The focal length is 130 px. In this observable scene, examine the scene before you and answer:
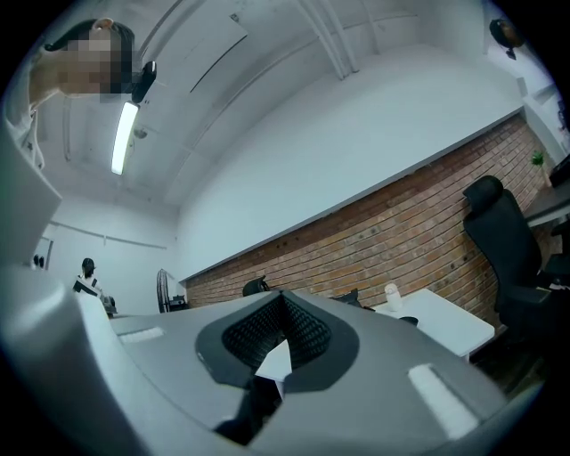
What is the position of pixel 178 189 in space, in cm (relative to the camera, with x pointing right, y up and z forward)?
(-212.5, 73.0, 224.1)

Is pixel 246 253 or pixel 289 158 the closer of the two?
pixel 289 158

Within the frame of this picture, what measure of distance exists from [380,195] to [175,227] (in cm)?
346.2

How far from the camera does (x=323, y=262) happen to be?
902mm

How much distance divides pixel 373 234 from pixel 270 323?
0.882m

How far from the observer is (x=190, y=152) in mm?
1701

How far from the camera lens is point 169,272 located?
6.625ft

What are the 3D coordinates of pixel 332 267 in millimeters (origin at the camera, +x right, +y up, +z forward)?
(323, -284, 860)

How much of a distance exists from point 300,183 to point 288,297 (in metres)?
0.970

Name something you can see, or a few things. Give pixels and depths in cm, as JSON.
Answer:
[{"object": "bag", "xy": [349, 298], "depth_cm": 48.8}]

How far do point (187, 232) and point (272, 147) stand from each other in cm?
199.2

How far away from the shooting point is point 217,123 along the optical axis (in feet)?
4.808

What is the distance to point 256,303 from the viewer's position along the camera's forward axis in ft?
0.278

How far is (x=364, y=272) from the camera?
0.742 metres

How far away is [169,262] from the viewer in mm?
2096

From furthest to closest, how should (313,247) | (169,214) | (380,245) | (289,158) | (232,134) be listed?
(169,214), (232,134), (289,158), (313,247), (380,245)

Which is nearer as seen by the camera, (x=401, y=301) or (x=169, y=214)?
(x=401, y=301)

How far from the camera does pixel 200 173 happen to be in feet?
6.878
